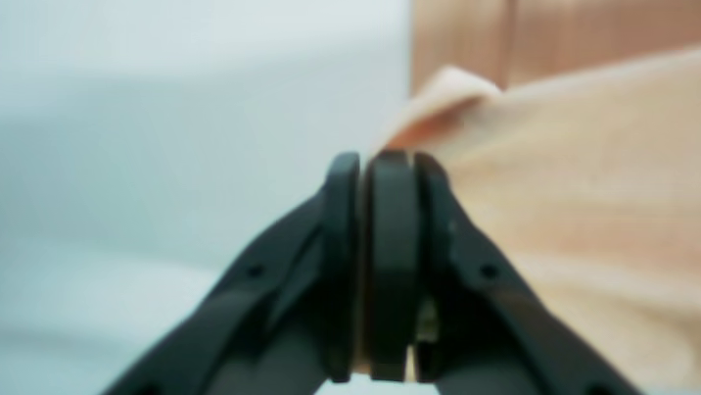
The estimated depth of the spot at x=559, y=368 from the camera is 2.5 in.
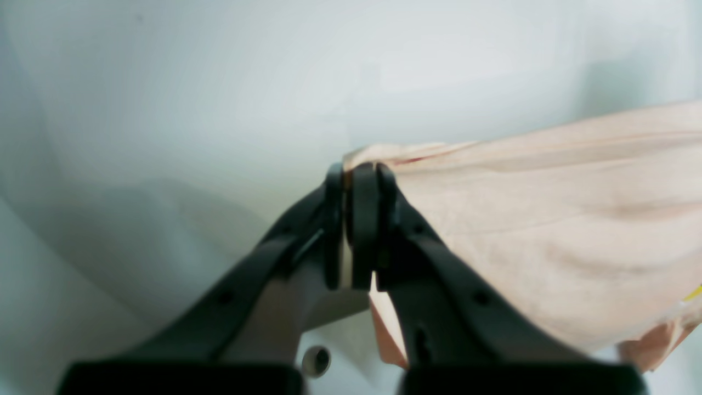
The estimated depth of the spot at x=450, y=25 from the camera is 17.6 in.
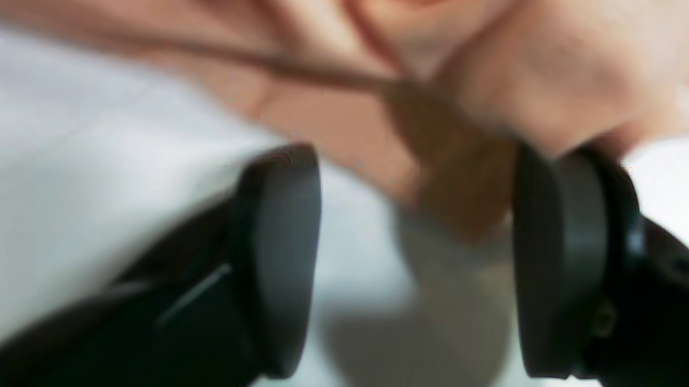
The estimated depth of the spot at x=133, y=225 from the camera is 4.8 in.
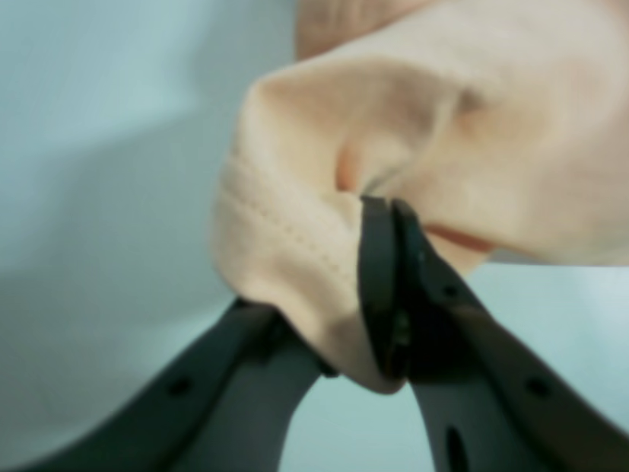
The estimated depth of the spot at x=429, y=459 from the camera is 6.9 in.
